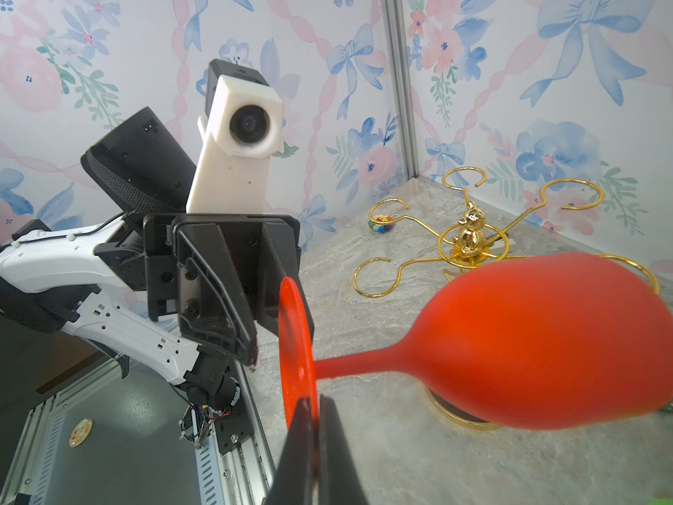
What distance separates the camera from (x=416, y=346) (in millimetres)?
127

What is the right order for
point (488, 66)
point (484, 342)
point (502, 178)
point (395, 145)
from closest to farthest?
point (484, 342)
point (488, 66)
point (502, 178)
point (395, 145)

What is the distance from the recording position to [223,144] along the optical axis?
0.489ft

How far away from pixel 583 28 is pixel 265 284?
2.018 feet

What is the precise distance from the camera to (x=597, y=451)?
399mm

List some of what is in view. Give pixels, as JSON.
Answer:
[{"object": "gold wire wine glass rack", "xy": [464, 253]}]

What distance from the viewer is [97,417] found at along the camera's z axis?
2.080ft

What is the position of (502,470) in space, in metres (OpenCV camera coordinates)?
(0.227, 0.281, 0.407)

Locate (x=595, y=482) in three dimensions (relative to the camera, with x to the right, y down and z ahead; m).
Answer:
(0.323, 0.269, 0.380)

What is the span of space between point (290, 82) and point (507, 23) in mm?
435

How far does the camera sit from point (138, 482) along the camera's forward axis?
0.511 meters

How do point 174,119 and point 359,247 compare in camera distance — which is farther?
point 359,247

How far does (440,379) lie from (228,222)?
0.135 m

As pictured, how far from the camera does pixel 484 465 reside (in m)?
0.415

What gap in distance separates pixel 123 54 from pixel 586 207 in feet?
2.964

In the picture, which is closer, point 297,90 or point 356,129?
point 297,90

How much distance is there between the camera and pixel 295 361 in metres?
0.103

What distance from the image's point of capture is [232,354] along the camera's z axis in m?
0.126
